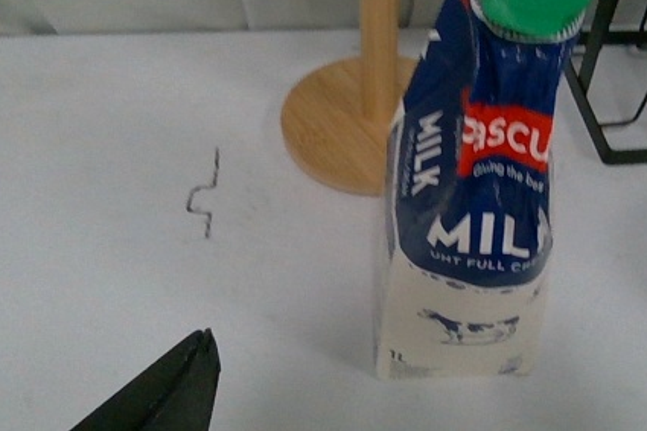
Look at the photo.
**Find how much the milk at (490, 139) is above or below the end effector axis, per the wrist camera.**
up 0.5 cm

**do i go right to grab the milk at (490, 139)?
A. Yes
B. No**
A. Yes

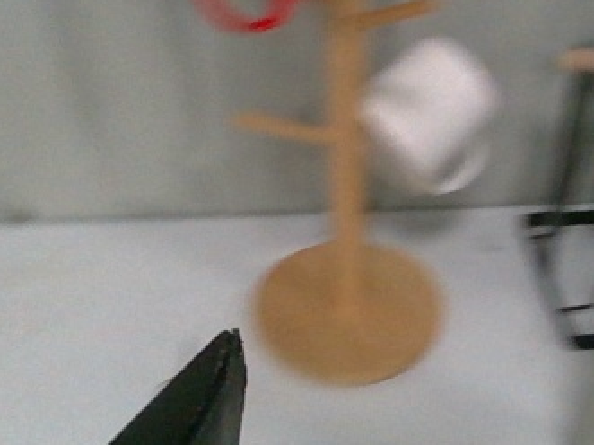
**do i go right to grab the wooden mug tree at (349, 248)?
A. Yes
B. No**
B. No

